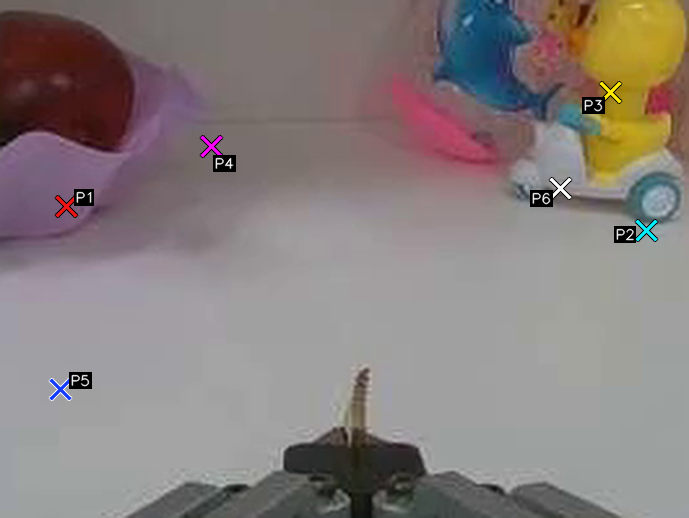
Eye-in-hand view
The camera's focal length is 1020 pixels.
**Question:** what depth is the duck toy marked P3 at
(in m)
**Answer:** 0.524

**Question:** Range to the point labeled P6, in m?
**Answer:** 0.539

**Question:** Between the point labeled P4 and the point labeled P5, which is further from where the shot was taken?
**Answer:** point labeled P4

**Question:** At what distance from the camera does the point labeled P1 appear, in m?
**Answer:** 0.427

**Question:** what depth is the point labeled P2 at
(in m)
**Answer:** 0.527

